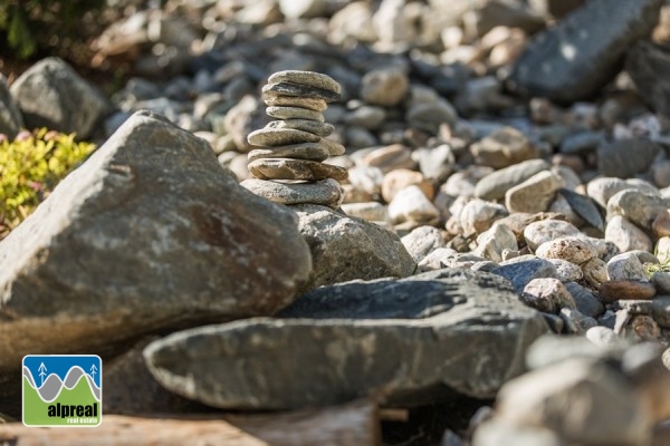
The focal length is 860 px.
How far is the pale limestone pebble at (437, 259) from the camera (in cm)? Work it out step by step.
Opposite edges: (420, 271), (452, 249)
Actual span ≈ 19.6 cm
Span in pixels = √((452 − 420)² + (271 − 249)²) = 39 px
Depth = focal length × actual span ÷ span in pixels = 860 × 19.6 ÷ 39 = 432.2 cm
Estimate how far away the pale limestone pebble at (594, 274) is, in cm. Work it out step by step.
Opposite edges: (583, 263), (598, 288)
Actual span ≈ 13.4 cm
Span in pixels = √((598 − 583)² + (288 − 263)²) = 29 px
Depth = focal length × actual span ÷ span in pixels = 860 × 13.4 ÷ 29 = 397.4 cm
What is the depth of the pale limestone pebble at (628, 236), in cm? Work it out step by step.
Opposite edges: (610, 219), (650, 250)
Actual span ≈ 28.0 cm
Span in pixels = √((650 − 610)² + (250 − 219)²) = 51 px
Depth = focal length × actual span ÷ span in pixels = 860 × 28.0 ÷ 51 = 472.2 cm
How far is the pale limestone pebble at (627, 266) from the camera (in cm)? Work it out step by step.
Opposite edges: (606, 268), (644, 268)
Actual span ≈ 17.8 cm
Span in pixels = 644 − 606 = 38 px
Depth = focal length × actual span ÷ span in pixels = 860 × 17.8 ÷ 38 = 402.8 cm
